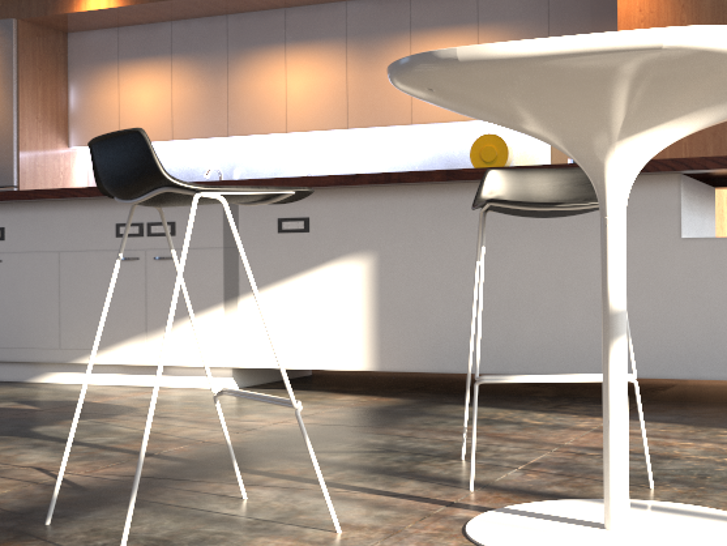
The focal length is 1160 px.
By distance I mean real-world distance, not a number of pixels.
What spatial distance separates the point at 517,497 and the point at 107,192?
119 centimetres

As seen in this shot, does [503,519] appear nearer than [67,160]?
Yes

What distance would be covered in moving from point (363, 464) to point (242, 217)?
7.51 ft

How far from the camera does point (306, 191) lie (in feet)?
8.06

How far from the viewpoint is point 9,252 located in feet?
19.4

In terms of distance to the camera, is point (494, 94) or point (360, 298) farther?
point (360, 298)

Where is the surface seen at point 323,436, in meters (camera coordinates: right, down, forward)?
(-0.13, 0.54, 3.81)

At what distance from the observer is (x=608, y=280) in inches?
92.6

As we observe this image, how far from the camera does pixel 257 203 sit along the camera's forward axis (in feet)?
8.40

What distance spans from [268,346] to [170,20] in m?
4.16

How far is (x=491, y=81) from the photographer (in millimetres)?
2122

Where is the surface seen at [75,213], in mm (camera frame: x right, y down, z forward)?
(-1420, -294, 5738)

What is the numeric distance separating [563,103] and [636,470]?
129 centimetres

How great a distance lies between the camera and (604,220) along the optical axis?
2.36 meters

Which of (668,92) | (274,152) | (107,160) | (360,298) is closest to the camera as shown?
(668,92)

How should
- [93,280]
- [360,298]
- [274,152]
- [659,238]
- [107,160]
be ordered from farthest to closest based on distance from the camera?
[274,152]
[93,280]
[360,298]
[659,238]
[107,160]

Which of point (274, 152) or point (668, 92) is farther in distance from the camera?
point (274, 152)

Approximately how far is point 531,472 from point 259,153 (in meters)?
5.86

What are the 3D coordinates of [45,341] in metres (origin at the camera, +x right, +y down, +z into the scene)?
(-1.58, 0.34, 5.82)

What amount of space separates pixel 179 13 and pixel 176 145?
104 centimetres

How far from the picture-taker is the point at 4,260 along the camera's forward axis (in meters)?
5.93

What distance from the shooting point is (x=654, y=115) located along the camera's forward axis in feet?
7.14

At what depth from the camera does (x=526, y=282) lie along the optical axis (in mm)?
4749
